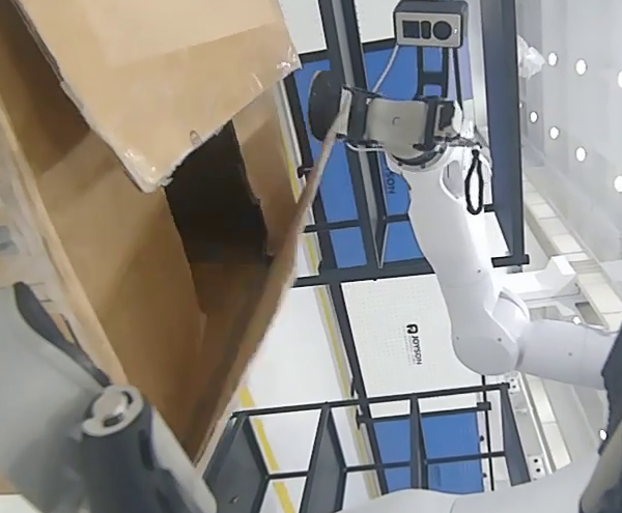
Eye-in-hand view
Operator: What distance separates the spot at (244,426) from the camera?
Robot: 77.2 inches
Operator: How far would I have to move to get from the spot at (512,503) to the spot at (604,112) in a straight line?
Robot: 266.0 inches
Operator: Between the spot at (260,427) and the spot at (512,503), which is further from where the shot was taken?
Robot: the spot at (260,427)
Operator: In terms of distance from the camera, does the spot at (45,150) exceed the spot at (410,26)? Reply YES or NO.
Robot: NO
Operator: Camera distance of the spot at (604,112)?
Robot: 230.7 inches
